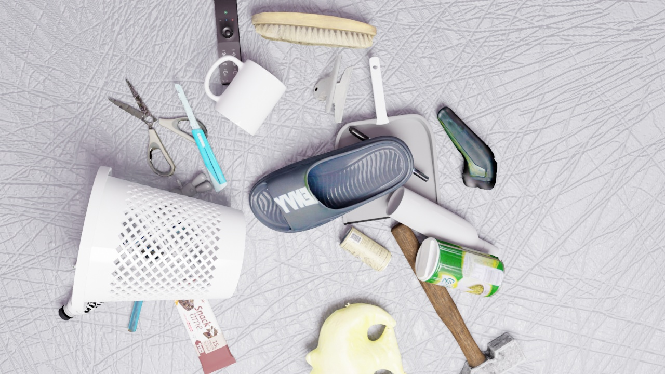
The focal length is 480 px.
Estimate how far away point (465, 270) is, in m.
0.697
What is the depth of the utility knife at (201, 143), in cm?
75.2
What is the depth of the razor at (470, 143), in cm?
76.7
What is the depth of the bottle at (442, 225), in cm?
76.1
